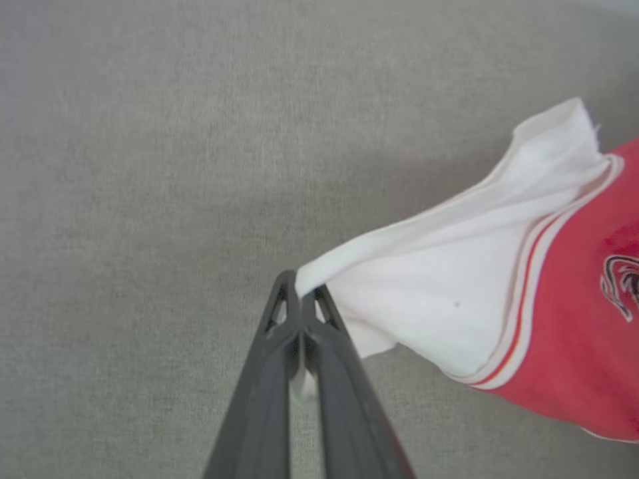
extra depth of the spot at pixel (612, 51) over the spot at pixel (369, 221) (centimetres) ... 8.2
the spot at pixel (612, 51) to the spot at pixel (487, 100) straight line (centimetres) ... 16.3
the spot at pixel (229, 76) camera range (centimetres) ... 24.6
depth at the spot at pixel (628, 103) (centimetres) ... 27.8
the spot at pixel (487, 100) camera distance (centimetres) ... 25.8
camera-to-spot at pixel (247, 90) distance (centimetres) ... 24.3
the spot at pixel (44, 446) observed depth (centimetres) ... 17.5
